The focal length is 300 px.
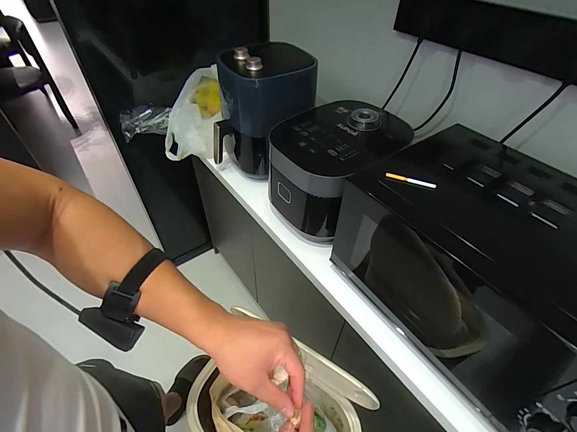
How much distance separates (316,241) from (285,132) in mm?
261

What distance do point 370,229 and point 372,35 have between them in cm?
69.6

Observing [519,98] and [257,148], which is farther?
[257,148]

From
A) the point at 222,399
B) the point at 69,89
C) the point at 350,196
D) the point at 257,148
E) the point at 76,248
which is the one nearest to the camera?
the point at 76,248

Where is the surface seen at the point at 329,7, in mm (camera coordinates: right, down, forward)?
(121, -613, 880)

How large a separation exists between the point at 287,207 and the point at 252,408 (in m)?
0.42

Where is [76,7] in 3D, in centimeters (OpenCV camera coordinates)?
(-95.6, -94.1, 134.8)

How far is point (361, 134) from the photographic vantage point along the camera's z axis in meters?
0.66

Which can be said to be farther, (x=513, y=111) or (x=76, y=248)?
(x=513, y=111)

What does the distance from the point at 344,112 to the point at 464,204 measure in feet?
1.10

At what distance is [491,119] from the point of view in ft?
2.12

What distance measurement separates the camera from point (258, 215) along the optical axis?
768mm

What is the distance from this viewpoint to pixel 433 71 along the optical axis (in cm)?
68.2

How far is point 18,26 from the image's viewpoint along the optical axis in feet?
5.11

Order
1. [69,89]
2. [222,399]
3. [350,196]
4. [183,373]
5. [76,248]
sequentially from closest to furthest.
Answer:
[76,248] → [350,196] → [222,399] → [183,373] → [69,89]

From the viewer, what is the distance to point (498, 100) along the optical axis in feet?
2.04

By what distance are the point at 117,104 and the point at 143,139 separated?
322 mm

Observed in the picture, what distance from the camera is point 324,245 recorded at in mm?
723

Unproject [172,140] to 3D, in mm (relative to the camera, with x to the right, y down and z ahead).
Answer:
(-370, -243, 957)

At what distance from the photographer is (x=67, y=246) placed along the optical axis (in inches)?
12.77

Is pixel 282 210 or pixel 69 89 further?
pixel 69 89

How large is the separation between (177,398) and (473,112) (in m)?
1.21

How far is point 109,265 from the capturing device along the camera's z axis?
0.34 m
